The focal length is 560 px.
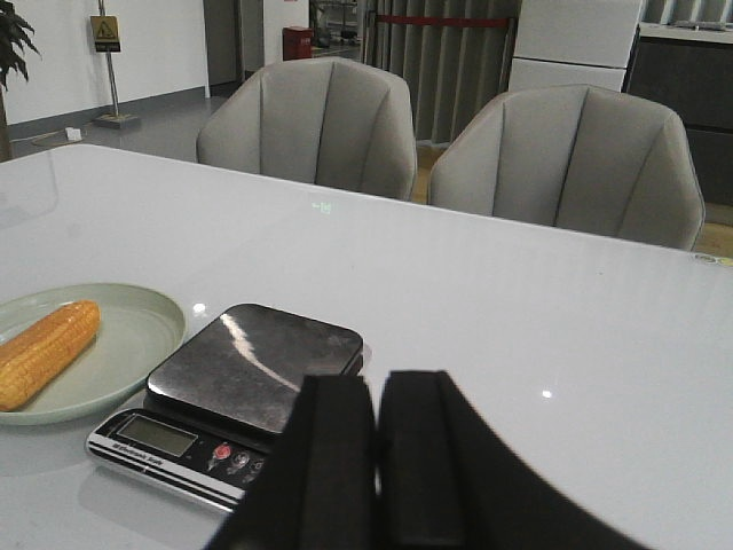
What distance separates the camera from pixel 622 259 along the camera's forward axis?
777 mm

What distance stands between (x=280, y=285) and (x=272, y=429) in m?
0.28

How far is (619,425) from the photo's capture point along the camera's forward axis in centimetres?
47.5

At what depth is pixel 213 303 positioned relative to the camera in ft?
2.01

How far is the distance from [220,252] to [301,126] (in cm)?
64.1

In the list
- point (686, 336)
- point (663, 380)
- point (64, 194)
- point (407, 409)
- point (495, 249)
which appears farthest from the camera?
point (64, 194)

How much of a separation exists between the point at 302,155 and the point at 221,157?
0.18m

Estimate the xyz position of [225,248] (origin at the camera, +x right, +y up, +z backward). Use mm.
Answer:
(-181, 18, -739)

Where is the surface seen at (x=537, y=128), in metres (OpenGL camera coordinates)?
(0.352, 0.267, -1.142)

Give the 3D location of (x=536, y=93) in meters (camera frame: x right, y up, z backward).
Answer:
(0.352, 0.341, -1.152)

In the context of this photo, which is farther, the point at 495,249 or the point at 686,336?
the point at 495,249

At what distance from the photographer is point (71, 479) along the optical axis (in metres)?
0.39

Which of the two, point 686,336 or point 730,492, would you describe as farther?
point 686,336

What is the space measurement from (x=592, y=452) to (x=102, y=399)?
0.38m

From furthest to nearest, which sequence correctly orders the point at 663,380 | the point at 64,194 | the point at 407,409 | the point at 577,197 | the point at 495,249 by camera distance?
the point at 577,197
the point at 64,194
the point at 495,249
the point at 663,380
the point at 407,409

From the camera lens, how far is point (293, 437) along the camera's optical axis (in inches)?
3.55

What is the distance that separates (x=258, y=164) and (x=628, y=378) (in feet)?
3.17

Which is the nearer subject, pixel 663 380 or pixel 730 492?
pixel 730 492

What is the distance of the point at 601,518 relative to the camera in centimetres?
39.0

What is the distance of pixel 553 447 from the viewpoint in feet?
1.47

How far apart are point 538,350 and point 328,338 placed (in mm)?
220

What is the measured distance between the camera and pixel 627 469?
0.43 metres

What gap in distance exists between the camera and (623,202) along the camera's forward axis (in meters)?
1.07
